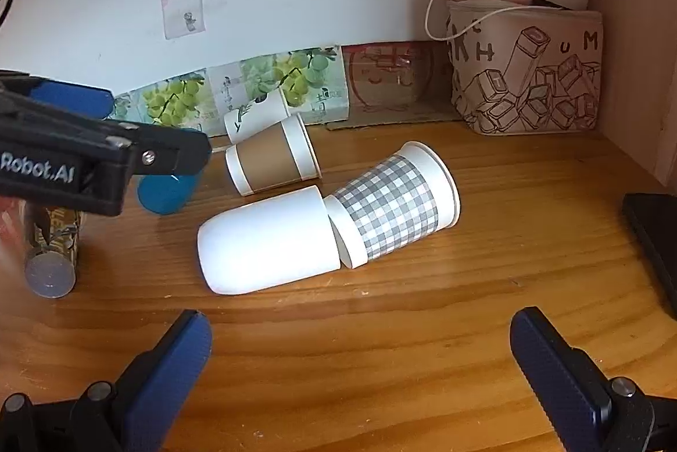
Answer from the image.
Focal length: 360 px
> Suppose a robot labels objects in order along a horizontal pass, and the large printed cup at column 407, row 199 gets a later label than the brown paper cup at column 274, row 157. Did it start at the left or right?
left
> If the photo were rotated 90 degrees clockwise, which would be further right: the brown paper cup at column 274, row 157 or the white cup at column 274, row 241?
the brown paper cup
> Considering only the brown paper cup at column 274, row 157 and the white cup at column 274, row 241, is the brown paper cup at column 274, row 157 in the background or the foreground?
the background
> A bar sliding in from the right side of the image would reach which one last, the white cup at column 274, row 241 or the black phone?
the white cup
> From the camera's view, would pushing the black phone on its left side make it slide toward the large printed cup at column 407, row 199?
no
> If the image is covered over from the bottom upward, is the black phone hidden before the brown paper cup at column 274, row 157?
yes
